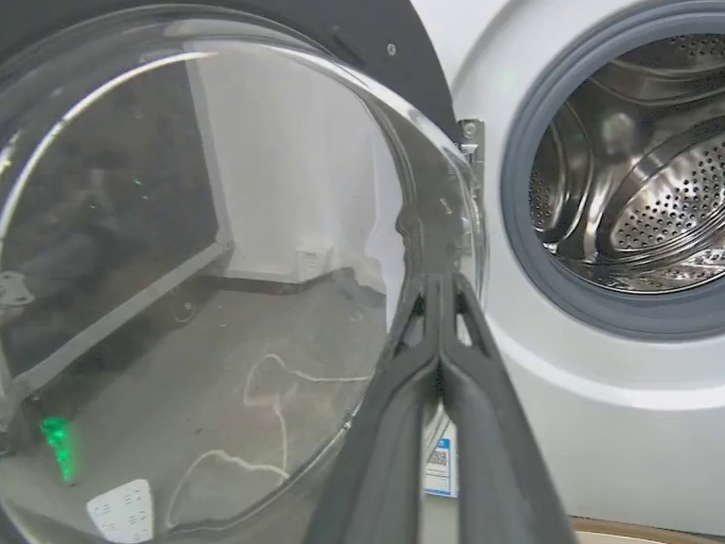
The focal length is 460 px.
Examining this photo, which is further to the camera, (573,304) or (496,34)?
(573,304)

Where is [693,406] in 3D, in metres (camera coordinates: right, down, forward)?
(0.362, 0.151, 0.449)

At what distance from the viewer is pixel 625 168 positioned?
706mm

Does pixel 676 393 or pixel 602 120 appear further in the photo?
pixel 602 120

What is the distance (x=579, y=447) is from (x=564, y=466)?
1.46 inches

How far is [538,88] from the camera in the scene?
1.291ft

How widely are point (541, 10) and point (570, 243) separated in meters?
0.519

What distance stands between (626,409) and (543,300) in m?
0.160

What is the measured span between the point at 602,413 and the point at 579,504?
16.1cm

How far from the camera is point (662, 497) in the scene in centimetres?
51.7

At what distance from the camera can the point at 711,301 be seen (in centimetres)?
42.4

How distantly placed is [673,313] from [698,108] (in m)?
0.405

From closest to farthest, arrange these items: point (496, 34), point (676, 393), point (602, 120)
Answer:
point (496, 34)
point (676, 393)
point (602, 120)

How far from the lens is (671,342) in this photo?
44.8 centimetres

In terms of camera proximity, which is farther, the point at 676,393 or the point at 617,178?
the point at 617,178

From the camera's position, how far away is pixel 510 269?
18.79 inches

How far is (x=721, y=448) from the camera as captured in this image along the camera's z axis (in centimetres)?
45.8

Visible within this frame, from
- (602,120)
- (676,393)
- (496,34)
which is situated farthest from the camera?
(602,120)

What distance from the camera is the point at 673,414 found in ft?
1.511

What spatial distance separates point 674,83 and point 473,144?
0.449 meters

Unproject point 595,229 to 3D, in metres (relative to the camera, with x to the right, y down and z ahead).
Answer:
(0.419, -0.076, 0.773)

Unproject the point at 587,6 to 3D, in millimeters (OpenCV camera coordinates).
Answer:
(186, -225, 351)

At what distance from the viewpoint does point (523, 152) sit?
0.420 m
